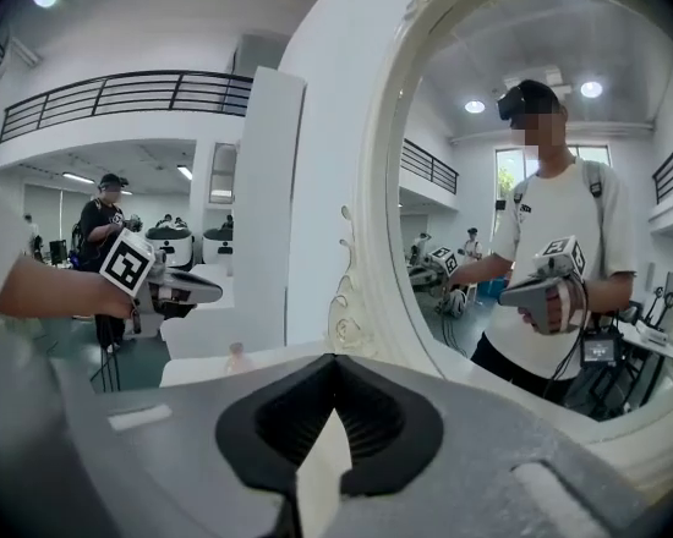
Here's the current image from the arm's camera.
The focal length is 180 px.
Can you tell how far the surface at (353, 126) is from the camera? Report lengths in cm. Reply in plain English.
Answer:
The surface at (353, 126) sits 33.5 centimeters from the camera.
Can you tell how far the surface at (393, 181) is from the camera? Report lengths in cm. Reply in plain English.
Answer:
The surface at (393, 181) sits 26.9 centimeters from the camera.
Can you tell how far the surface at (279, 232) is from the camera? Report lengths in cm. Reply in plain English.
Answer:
The surface at (279, 232) sits 77.5 centimeters from the camera.
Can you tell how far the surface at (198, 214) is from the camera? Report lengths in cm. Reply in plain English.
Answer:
The surface at (198, 214) sits 195.7 centimeters from the camera.
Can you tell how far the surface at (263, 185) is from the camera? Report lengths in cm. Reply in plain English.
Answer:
The surface at (263, 185) sits 69.5 centimeters from the camera.
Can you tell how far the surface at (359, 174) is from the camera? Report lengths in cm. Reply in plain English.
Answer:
The surface at (359, 174) sits 28.4 centimeters from the camera.
